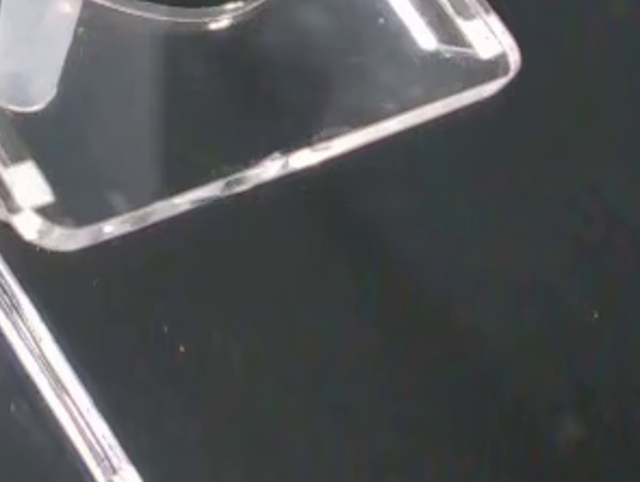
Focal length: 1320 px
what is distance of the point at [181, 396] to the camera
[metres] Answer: approx. 0.333 metres
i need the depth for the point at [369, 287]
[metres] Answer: approx. 0.379 metres
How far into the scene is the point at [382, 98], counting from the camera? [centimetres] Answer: approx. 15.7 centimetres
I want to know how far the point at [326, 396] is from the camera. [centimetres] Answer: approx. 35.2 centimetres
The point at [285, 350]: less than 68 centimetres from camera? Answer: yes
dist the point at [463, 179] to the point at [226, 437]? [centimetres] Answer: approx. 13.1 centimetres
